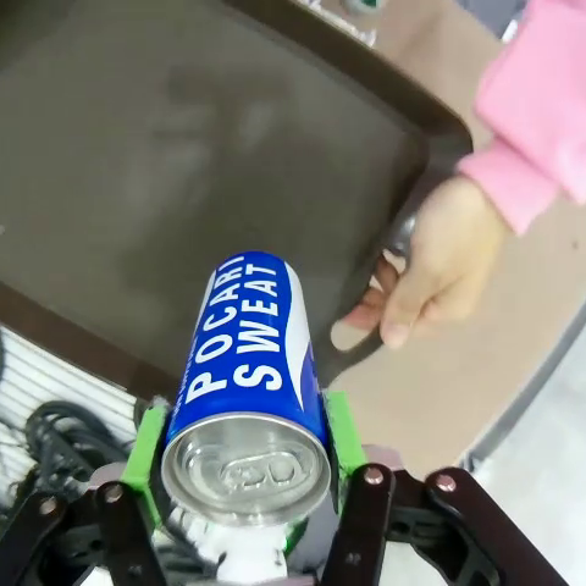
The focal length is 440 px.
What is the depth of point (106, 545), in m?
0.078
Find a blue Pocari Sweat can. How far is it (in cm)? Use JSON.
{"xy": [243, 460], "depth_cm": 11.7}
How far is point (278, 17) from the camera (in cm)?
24.3
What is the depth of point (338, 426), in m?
0.121
